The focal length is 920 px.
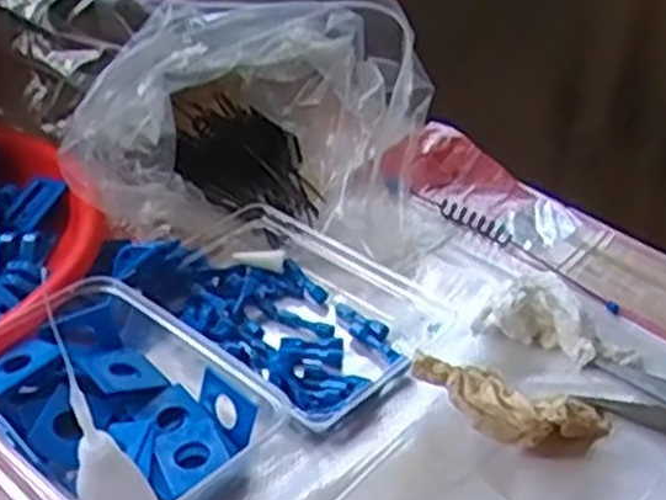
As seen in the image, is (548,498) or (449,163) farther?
(449,163)

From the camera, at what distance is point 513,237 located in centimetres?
62.5

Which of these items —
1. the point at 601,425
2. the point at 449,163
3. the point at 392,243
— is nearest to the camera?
the point at 601,425

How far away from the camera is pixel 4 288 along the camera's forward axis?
0.55 metres

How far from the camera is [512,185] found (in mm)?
683

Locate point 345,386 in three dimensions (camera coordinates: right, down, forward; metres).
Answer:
(0.007, 0.074, 0.501)

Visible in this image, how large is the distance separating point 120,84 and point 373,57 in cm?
18.7

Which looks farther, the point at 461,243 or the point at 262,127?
the point at 262,127

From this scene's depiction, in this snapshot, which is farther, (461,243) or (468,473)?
(461,243)

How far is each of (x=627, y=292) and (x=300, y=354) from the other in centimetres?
21.5

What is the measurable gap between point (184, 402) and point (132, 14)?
0.30 m

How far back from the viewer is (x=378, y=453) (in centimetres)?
46.8

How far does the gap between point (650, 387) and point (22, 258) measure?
391 millimetres

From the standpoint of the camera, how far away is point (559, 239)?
0.62 m

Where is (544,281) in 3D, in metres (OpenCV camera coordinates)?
(0.129, 0.019, 0.557)

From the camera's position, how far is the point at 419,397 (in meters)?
0.50

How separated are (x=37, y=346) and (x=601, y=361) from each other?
0.31 meters

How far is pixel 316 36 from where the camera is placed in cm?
64.6

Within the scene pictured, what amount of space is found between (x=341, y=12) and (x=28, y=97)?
24.2 cm

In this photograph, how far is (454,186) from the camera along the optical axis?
0.68m

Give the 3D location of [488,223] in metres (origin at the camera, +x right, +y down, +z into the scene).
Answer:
(0.107, -0.018, 0.632)

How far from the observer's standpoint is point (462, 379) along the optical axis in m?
0.46

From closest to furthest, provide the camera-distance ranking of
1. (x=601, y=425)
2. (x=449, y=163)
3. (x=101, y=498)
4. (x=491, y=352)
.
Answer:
(x=101, y=498)
(x=601, y=425)
(x=491, y=352)
(x=449, y=163)
